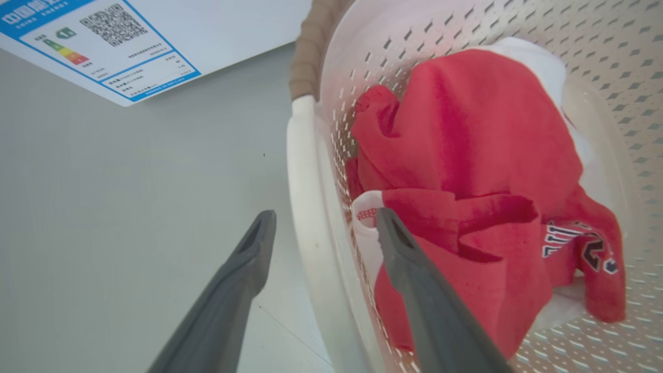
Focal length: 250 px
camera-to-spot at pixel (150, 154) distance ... 9 inches
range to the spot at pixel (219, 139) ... 9 inches
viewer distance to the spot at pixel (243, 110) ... 9 inches
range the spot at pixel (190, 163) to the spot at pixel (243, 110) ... 3 inches
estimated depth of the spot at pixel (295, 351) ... 8 inches
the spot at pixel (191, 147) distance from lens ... 9 inches
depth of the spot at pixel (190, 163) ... 9 inches
